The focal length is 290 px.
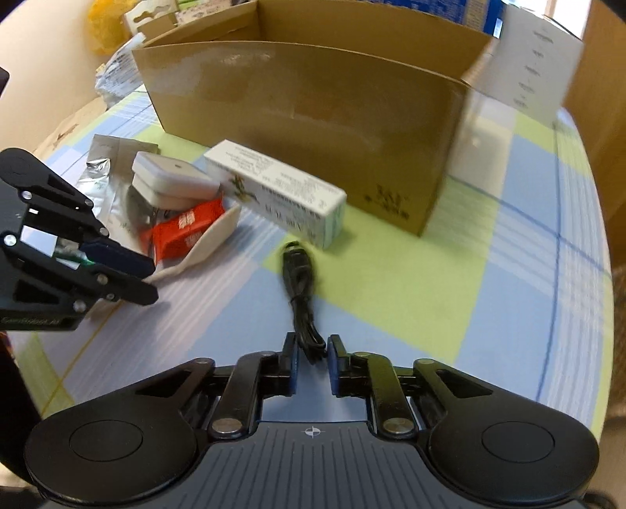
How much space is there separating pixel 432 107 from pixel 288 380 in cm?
14.1

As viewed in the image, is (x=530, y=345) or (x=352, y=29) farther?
(x=352, y=29)

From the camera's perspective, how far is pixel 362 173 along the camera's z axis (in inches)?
7.64

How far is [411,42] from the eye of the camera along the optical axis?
0.24 m

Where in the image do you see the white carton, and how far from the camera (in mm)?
[276, 194], 193 mm

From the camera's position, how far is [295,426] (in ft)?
0.19

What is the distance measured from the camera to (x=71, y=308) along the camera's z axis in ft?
0.34

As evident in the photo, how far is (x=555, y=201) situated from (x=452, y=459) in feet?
1.08

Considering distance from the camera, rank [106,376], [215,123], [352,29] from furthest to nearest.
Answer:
1. [352,29]
2. [215,123]
3. [106,376]

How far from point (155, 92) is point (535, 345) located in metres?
0.43

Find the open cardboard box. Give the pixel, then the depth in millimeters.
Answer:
(313, 110), 170 millimeters

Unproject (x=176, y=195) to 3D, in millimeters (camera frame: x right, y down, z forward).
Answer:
(-100, -55, 193)

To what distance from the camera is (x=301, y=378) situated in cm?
16.1

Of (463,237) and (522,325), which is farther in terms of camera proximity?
(463,237)

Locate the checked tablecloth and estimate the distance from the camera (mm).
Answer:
[509,305], 180 mm

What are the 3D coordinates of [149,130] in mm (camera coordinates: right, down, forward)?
(-222, -190, 320)

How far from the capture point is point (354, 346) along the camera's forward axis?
0.564ft

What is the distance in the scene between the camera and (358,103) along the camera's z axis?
148 millimetres

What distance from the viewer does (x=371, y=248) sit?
20.9 centimetres

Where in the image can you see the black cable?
[299, 282]

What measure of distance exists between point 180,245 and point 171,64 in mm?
174
